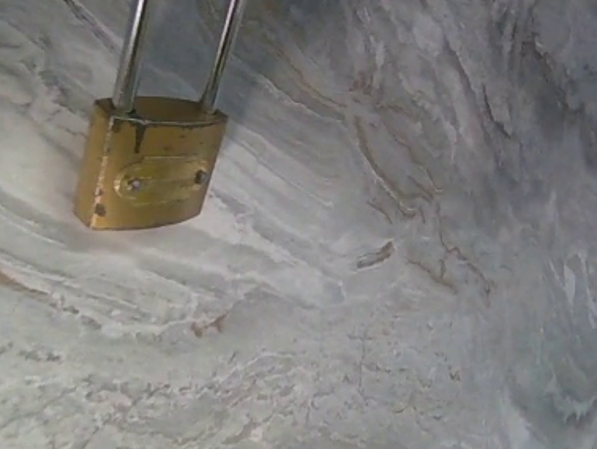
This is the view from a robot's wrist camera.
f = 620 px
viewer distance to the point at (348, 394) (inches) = 8.5
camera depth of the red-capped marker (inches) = not found
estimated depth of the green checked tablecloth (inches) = no green checked tablecloth visible
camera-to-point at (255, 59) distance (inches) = 6.9
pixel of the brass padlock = (150, 165)
